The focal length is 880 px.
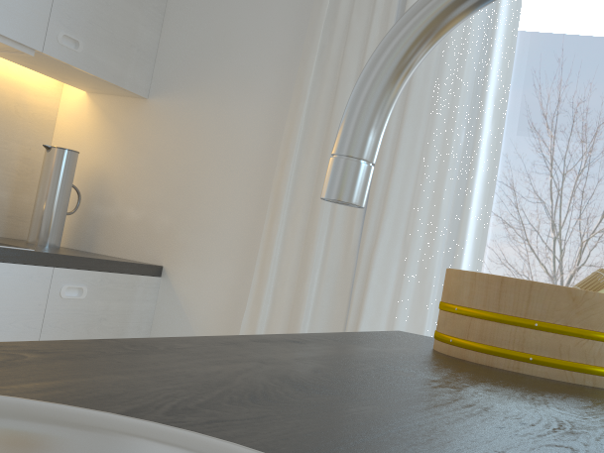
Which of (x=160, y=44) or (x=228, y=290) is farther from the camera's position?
(x=160, y=44)

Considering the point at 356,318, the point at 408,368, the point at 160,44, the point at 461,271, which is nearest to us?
the point at 408,368

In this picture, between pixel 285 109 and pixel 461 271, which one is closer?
pixel 461 271

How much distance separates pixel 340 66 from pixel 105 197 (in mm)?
1036

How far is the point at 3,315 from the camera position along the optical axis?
250cm

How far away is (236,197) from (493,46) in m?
1.04

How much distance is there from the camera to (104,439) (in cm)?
49

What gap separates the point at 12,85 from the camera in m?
3.22

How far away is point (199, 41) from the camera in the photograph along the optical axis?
128 inches

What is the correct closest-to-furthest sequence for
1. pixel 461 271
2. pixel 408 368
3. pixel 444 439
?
pixel 444 439, pixel 408 368, pixel 461 271

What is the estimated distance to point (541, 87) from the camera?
112 inches

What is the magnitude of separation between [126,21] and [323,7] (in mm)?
705

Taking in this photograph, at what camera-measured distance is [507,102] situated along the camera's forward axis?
9.10 ft

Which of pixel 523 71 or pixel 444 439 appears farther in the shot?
pixel 523 71

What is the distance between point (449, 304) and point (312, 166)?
1609 millimetres

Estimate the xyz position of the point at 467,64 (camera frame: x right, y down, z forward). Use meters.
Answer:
(0.53, -0.52, 2.77)

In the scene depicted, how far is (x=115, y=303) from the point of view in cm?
298

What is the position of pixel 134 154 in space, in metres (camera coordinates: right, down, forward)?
(-0.62, -0.27, 3.31)

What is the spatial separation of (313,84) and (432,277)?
793 mm

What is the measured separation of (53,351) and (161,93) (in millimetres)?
2660

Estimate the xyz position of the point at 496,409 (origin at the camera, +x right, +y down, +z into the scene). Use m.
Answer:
(0.18, 0.17, 0.83)

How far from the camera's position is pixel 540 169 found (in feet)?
9.28

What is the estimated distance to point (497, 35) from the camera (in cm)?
276
